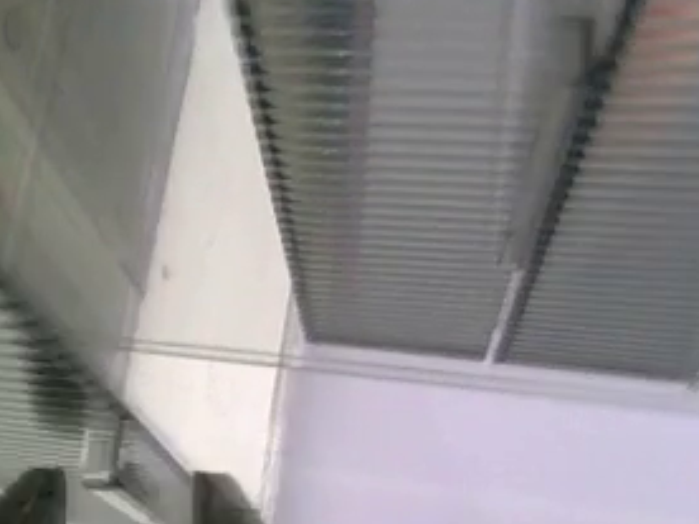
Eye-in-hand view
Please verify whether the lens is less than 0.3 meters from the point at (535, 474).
no
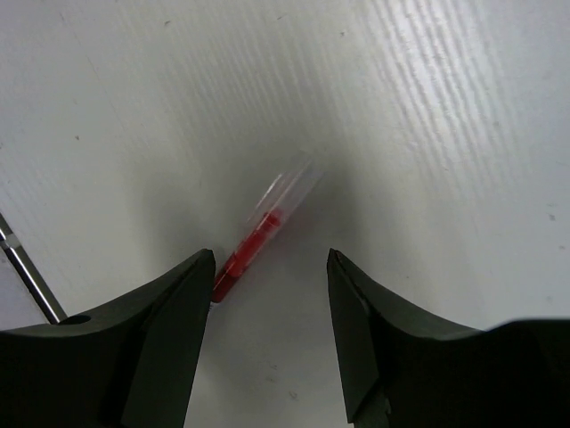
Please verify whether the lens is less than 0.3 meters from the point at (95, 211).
yes
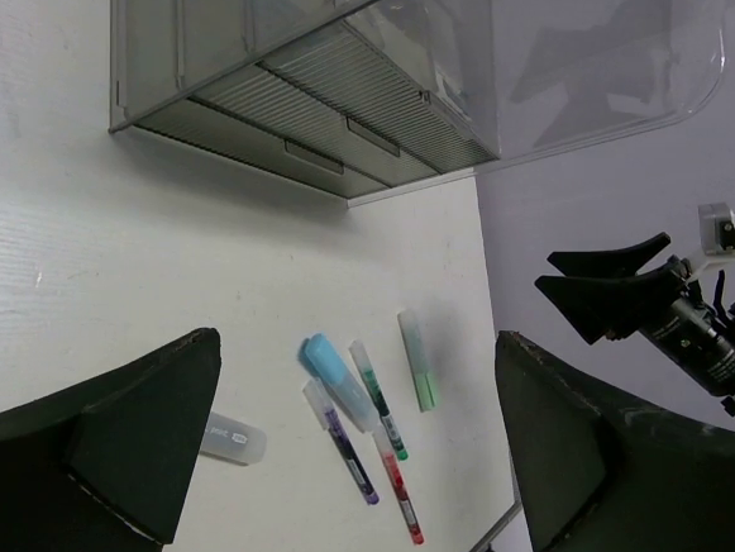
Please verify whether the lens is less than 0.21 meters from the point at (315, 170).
no
